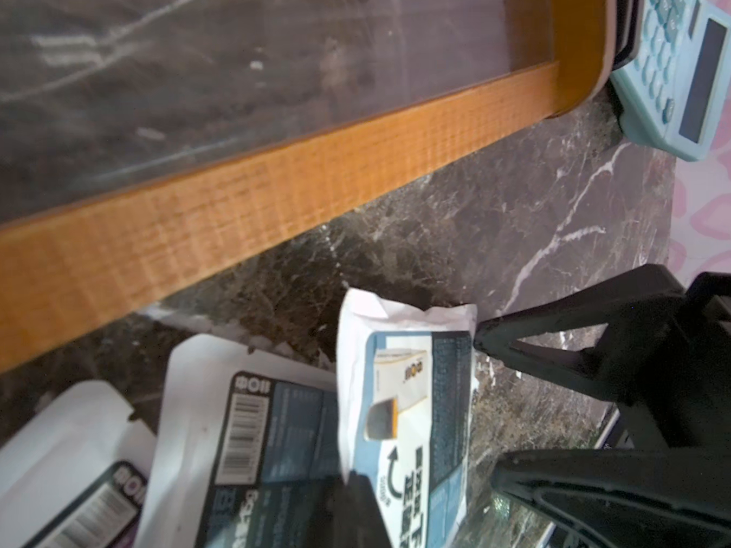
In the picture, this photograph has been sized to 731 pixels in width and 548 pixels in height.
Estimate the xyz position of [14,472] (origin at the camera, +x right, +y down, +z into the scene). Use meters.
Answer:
(-0.075, 0.040, 0.072)

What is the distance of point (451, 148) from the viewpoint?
0.403 ft

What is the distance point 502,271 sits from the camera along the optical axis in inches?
7.88

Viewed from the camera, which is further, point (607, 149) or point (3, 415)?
point (607, 149)

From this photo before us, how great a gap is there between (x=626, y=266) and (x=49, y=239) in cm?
41.0

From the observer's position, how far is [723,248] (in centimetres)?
49.1

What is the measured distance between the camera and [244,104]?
0.324 ft

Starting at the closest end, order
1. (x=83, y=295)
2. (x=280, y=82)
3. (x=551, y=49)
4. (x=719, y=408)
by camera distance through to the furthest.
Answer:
1. (x=83, y=295)
2. (x=280, y=82)
3. (x=719, y=408)
4. (x=551, y=49)

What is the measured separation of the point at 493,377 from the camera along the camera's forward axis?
20.8 centimetres

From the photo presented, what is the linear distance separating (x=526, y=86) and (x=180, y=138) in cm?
12.7

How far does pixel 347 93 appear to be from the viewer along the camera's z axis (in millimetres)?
120

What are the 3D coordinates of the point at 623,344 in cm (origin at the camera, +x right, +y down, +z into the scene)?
(10.7, 2.8, 15.7)

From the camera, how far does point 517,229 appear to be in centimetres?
20.6

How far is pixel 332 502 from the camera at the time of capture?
80mm

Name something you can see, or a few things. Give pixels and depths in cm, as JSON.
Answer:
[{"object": "blue-grey pouch", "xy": [408, 414], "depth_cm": 12.9}]

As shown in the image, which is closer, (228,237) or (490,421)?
(228,237)

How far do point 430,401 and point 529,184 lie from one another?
0.435ft

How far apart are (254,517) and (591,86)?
0.636 feet
